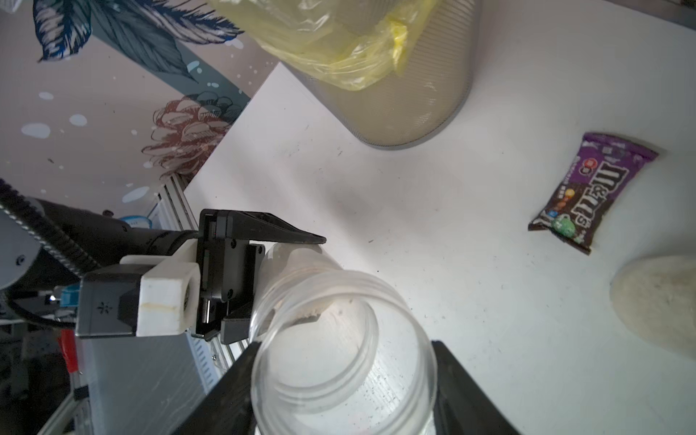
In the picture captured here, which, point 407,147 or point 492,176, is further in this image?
point 407,147

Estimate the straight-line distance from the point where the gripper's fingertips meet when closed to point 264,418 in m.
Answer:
0.034

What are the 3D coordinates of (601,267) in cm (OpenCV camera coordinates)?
(27.7, 5.3, 26.3)

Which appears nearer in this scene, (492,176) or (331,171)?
(492,176)

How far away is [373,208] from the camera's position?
389 mm

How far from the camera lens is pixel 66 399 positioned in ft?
2.086

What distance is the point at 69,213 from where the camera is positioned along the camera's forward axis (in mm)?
168

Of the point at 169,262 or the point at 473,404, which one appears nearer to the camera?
the point at 473,404

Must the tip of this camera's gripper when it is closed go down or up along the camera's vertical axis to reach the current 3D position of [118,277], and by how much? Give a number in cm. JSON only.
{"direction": "up", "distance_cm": 2.1}

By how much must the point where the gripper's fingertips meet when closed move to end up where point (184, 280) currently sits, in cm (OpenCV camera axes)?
(-8.9, -1.7, 3.8)

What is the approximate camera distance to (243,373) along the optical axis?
0.076 m

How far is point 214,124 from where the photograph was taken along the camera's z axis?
2.070 feet

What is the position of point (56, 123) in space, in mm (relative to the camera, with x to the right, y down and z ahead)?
(-545, -160, 458)

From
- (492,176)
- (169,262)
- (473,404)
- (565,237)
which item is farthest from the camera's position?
(492,176)

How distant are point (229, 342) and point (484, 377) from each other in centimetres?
28.7

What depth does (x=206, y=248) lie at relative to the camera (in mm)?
203

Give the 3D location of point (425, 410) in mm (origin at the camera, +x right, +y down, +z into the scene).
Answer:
(31, 72, 97)

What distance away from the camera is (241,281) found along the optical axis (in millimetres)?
222

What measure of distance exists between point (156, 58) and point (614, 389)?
0.822m

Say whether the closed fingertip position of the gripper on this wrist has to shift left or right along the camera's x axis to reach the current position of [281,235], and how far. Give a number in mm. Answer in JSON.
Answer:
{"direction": "left", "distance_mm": 56}

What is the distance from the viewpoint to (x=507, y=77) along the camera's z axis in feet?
1.115

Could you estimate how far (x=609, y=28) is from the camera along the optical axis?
11.82 inches

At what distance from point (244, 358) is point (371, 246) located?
306 millimetres

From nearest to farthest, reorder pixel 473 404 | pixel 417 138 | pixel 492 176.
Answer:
pixel 473 404 → pixel 492 176 → pixel 417 138

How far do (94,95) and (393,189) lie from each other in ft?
1.924

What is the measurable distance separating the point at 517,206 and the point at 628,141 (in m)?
0.118

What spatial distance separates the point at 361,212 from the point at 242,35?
0.472 meters
